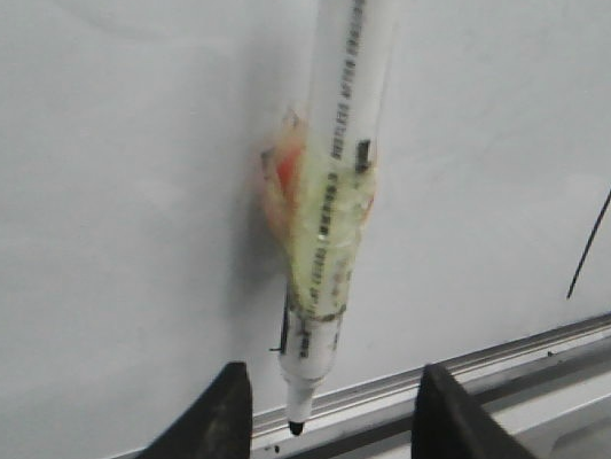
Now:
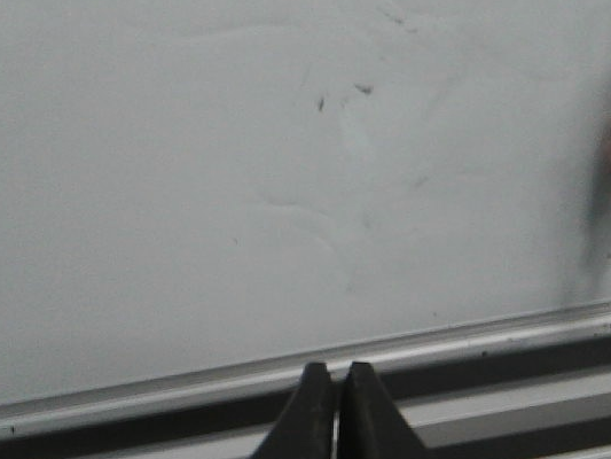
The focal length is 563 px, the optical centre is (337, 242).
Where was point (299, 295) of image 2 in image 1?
out of view
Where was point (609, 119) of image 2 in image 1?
[263, 132]
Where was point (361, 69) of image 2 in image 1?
out of view
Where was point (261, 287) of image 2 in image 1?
out of view
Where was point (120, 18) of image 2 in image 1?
out of view
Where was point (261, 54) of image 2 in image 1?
out of view
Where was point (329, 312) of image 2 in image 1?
out of view
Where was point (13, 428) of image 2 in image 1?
out of view
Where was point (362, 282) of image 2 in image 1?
out of view
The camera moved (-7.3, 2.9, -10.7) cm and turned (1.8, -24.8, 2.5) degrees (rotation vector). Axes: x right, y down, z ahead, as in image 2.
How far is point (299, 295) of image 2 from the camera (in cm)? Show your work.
Same point in image 1: out of view, so can't triangulate
Estimated depth ≈ 25.2 cm
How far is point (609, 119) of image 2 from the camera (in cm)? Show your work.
Same point in image 1: (263, 132)
Lens distortion: small
Corrected for the turn = (263, 132) rotated by (-1.8, 24.8, -2.5) degrees = (507, 145)
Disparity in x = 507 − 609 = -102 px
Pixels from centre = 507 − 337 = 170 px
Depth = (focal length × move right − pixels from centre × move ahead) / disparity = (563 × (-7.3) − 170 × (-10.7)) / (-102) = (-4109.9 − (-1819)) / (-102) = -2290.9 / (-102) = 22.5 cm
